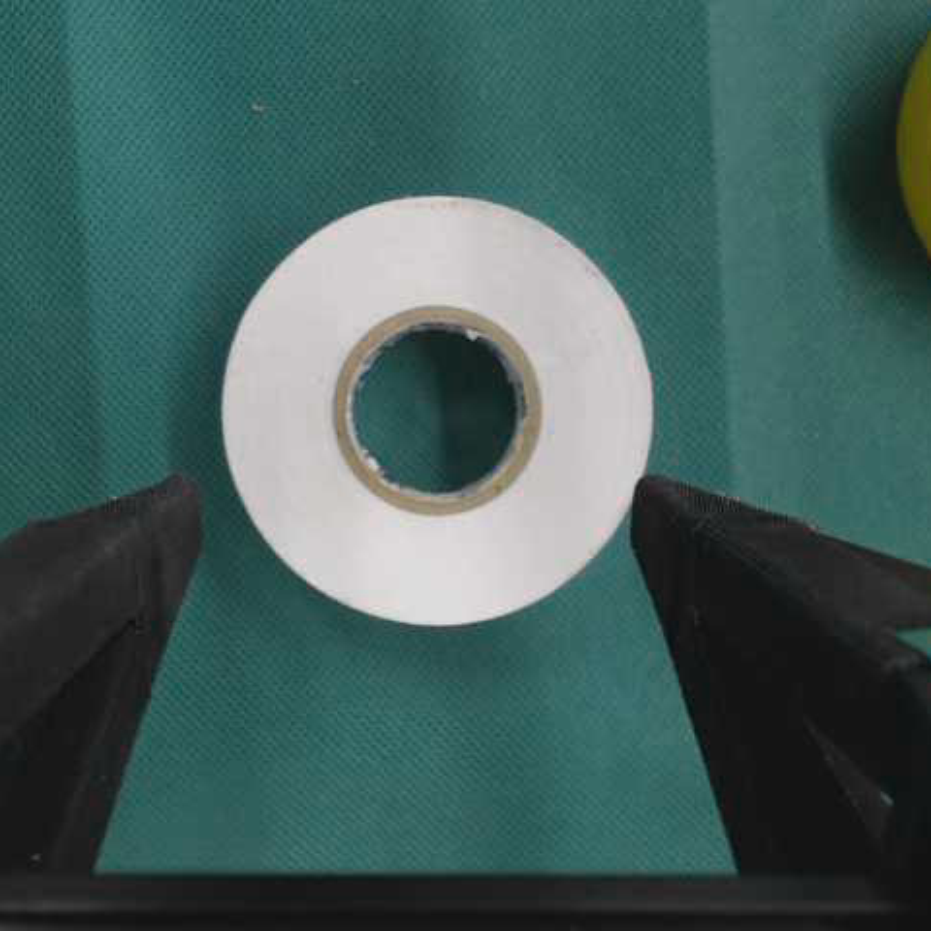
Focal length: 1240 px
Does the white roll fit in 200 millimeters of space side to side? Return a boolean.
True
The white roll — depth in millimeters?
217 millimeters
